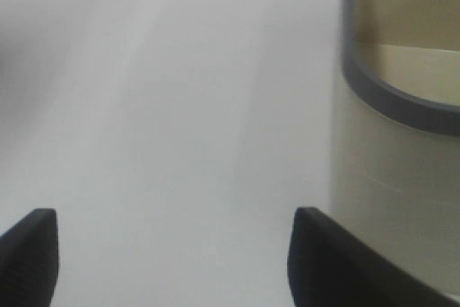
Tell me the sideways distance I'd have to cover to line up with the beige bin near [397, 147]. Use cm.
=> 12.9 centimetres right
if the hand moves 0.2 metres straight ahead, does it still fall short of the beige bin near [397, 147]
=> no
